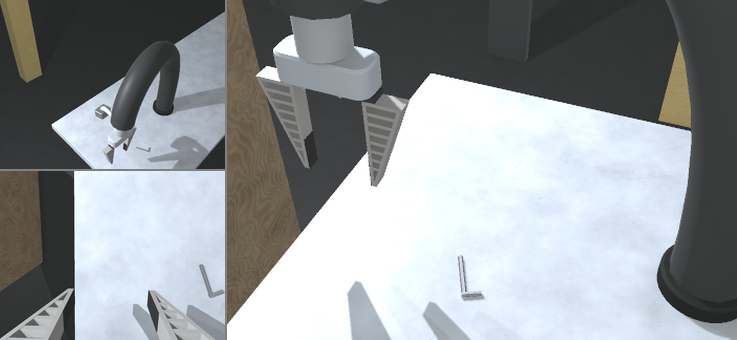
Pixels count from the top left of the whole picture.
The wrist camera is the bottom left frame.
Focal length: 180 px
[INFO] measured depth of the hex key at (207, 283) (meters): 0.242
[INFO] the surface at (200, 310) z distance from camera (meters): 0.257
[INFO] camera range to the surface at (48, 290) (meters): 0.969
[INFO] nearest to cam (the surface at (21, 294)|the surface at (159, 199)): surface at (159, 199)
[INFO] the surface at (218, 280) distance to camera (meters): 0.245
[INFO] the surface at (222, 330) depth (from camera) (meters): 0.264
[INFO] distance the surface at (200, 310) to the hex key at (207, 283) (meters): 0.044
[INFO] distance from camera to the surface at (123, 219) (meters): 0.228
